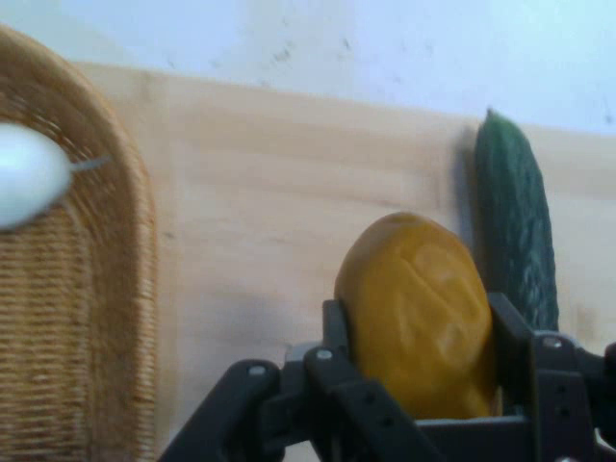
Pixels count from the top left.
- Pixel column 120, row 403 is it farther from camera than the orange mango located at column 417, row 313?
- yes
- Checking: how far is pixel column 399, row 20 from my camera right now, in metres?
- 0.411 metres
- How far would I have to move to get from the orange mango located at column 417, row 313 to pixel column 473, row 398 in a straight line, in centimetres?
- 2.6 centimetres
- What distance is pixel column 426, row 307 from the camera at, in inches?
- 6.2 inches
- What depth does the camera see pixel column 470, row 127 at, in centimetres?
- 39.0 centimetres
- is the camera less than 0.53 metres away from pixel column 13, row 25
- yes
